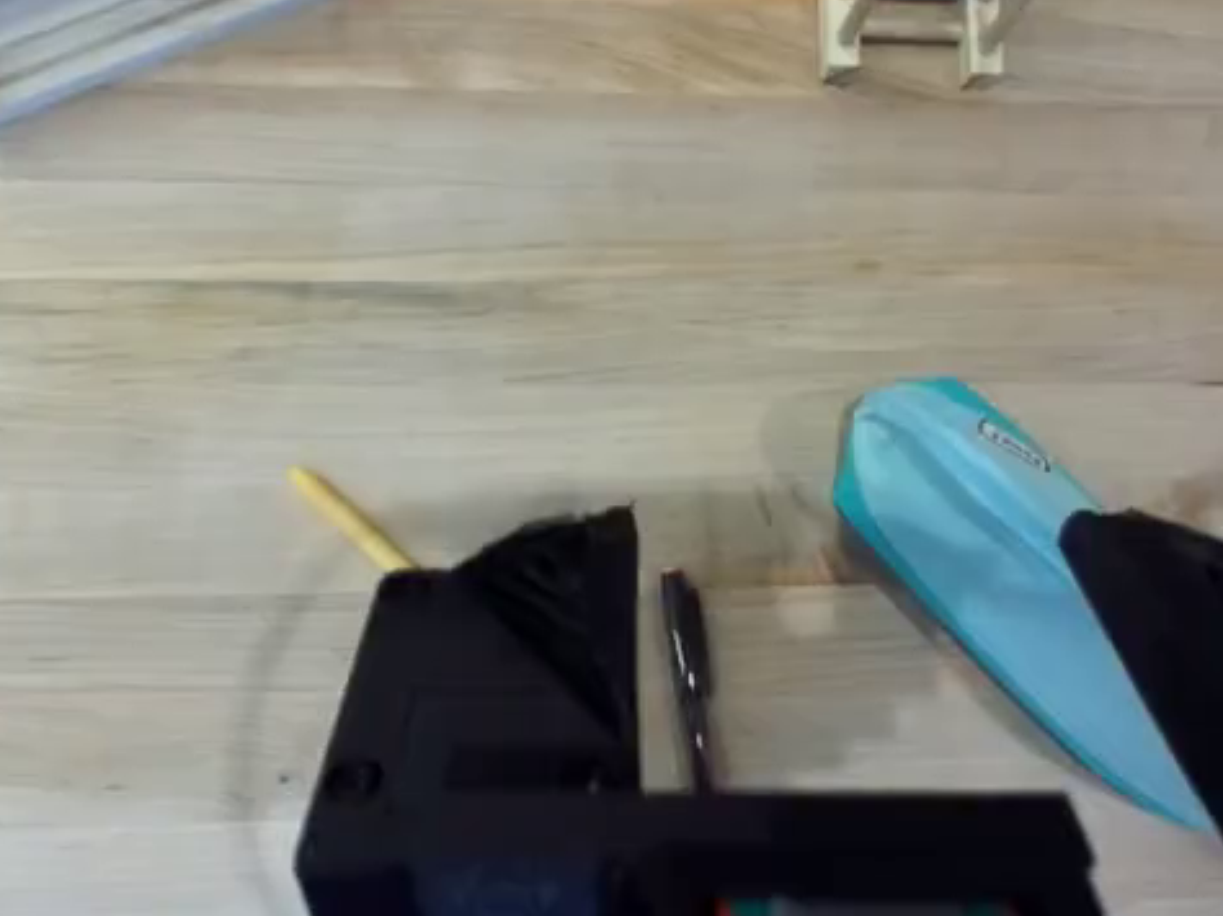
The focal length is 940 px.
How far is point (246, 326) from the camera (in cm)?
41.2
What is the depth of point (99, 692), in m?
0.388
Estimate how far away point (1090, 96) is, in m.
0.452
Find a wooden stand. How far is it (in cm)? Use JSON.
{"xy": [976, 39], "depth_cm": 43.3}
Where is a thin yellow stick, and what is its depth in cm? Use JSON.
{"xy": [334, 507], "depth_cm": 39.8}
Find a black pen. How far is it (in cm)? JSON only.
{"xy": [679, 597], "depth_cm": 40.0}
